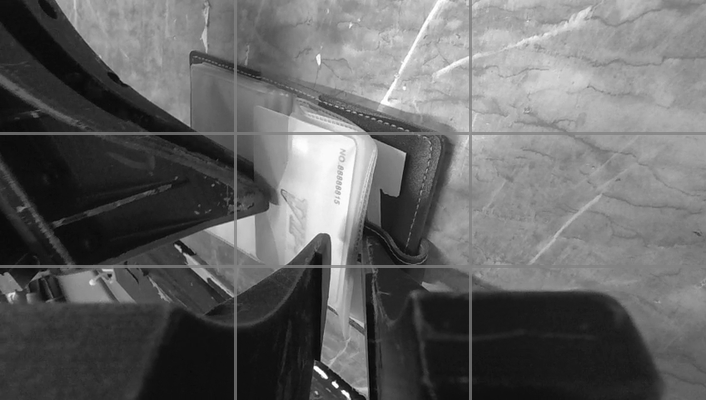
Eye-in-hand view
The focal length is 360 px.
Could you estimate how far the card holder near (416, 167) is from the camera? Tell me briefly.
Maybe 13.4 centimetres.
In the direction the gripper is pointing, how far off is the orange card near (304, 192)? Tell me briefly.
Approx. 2.2 centimetres.
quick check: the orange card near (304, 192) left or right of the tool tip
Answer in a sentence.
Pretty sure it's left.
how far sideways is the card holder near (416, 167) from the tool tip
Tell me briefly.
2.7 centimetres to the right, more or less.
